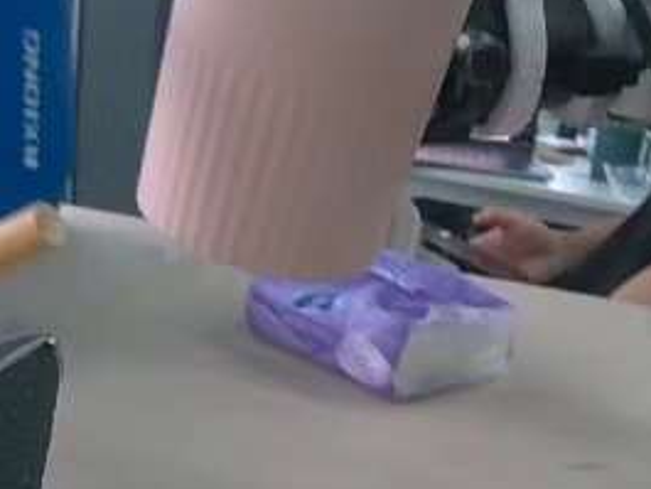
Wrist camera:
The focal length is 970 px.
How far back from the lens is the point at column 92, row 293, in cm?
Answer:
It's 57.4 cm away.
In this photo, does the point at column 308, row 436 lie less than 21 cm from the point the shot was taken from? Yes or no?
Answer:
no
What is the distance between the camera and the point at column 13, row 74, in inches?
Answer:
It's about 23.8 in away.
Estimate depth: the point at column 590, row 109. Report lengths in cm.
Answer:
Maybe 37.7 cm.
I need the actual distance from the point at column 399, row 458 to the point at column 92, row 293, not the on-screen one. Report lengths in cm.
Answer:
24.7 cm
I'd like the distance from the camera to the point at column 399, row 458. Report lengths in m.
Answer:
0.405 m.
